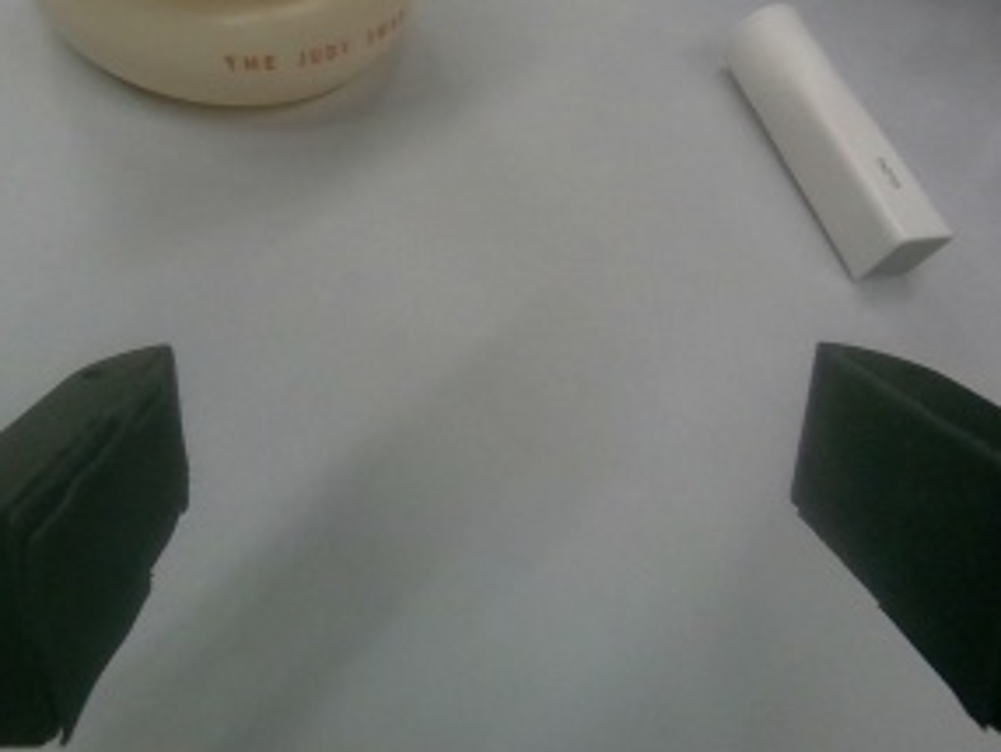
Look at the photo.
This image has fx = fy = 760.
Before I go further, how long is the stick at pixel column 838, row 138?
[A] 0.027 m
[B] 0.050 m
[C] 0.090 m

[C] 0.090 m

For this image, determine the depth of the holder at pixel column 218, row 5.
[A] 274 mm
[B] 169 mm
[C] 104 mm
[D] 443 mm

[B] 169 mm

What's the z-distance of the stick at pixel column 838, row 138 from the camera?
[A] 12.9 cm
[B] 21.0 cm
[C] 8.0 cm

[B] 21.0 cm

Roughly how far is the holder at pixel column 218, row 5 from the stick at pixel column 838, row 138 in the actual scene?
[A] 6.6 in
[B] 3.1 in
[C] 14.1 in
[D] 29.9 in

[A] 6.6 in

